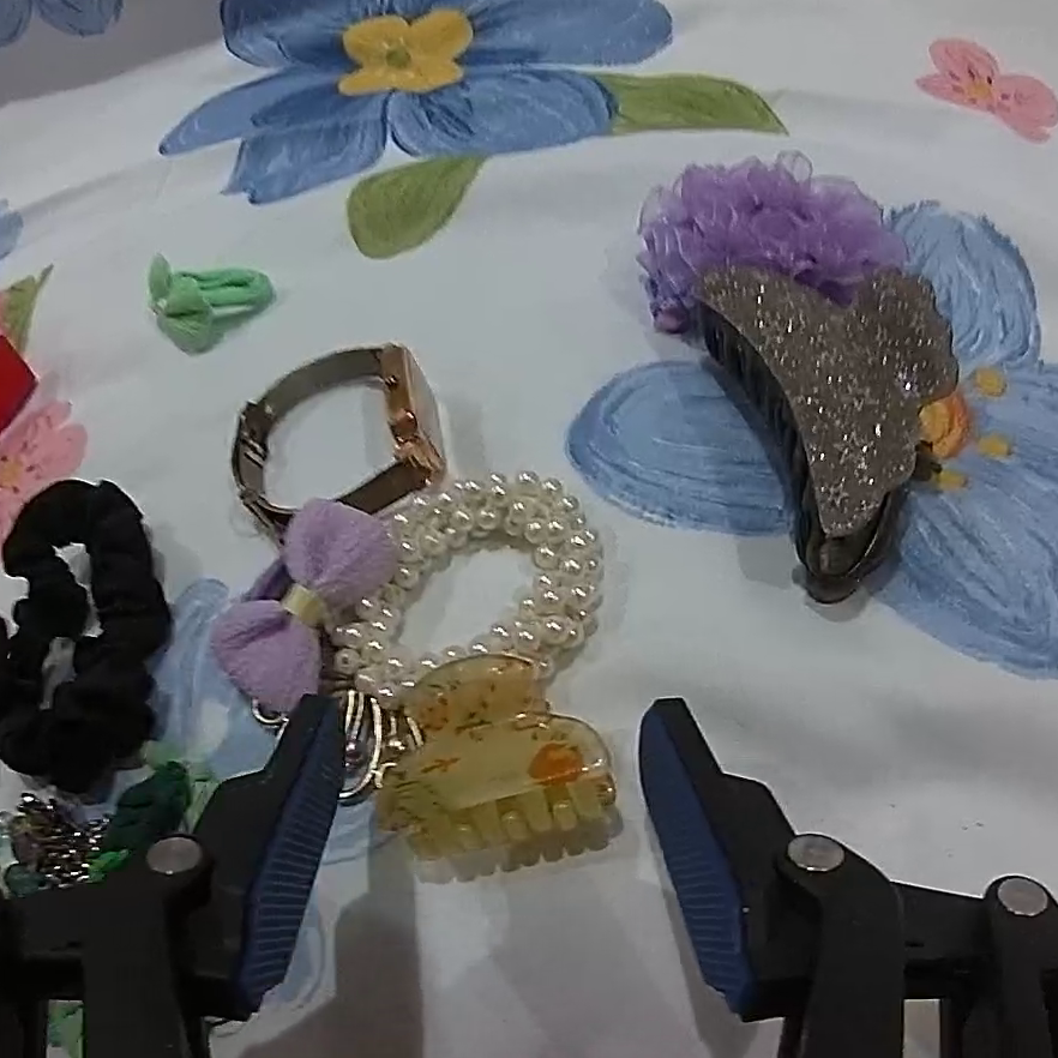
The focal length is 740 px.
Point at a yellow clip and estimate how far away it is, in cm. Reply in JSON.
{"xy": [502, 774], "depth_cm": 12.2}
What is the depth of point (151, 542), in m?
0.205
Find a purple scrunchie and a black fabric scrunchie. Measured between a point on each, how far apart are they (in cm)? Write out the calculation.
Purple scrunchie: pixel (341, 551), depth ≈ 16.5 cm
Black fabric scrunchie: pixel (95, 725), depth ≈ 15.9 cm
Offset in the image plane ≈ 7.7 cm
Depth offset = 16.5 - 15.9 = 0.6 cm
Straight-line distance = sqrt(offset in the image plane^2 + depth offset^2) = sqrt(7.7^2 + 0.6^2) = 7.7 cm
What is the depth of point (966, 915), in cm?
6.5
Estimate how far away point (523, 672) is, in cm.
13.5
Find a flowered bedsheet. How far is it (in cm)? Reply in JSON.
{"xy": [395, 10], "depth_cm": 36.1}
